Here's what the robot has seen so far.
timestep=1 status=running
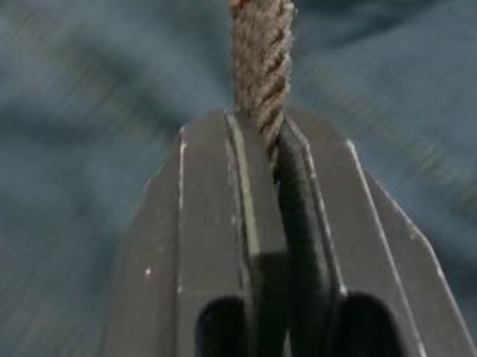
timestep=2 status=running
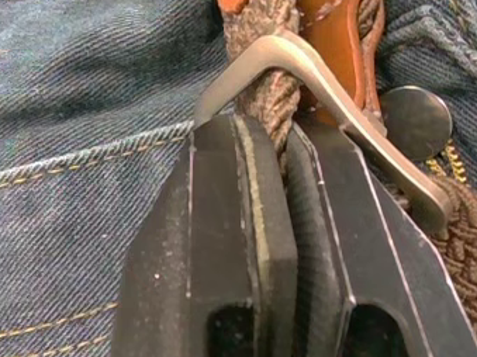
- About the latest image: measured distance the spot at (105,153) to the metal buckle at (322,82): 4.5 centimeters.
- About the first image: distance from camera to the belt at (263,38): 8.4 centimeters.
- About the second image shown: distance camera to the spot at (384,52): 10.3 centimeters.
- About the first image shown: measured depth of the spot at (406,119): 22.0 centimeters.
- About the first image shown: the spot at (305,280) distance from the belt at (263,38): 3.9 centimeters.
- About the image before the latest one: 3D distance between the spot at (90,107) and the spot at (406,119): 13.0 centimeters.
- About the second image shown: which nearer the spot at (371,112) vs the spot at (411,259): The spot at (411,259).
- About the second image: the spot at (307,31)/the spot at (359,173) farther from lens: The spot at (307,31).
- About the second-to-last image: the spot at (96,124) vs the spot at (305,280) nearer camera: The spot at (305,280).
